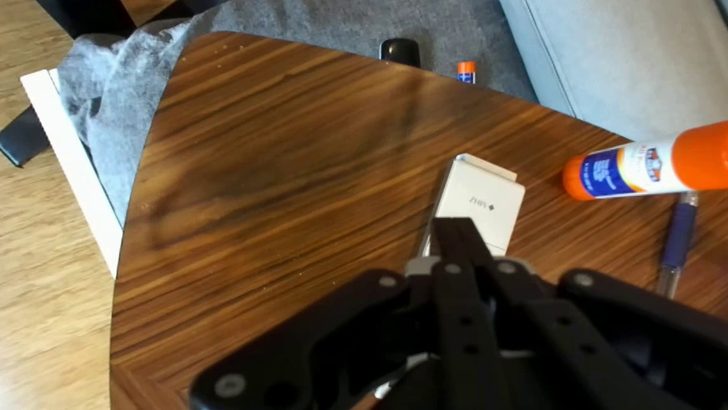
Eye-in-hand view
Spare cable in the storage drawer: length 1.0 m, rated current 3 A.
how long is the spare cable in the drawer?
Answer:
1.0 m
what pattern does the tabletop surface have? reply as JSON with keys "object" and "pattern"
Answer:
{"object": "tabletop", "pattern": "striped wood grain"}
How far from the camera would you say the spot at pixel (336, 120) is?
Answer:
252 mm
The spot at pixel (124, 330) and the white power bank at (482, 204): distance?
Answer:
190 mm
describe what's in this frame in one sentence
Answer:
A black gripper reaches over a dark wood-grain tabletop holding a small white box-like item, an orange-capped glue stick and a pen, with grey fabric and a light wood floor beyond the table.
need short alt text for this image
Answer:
Robot gripper over a wooden tabletop
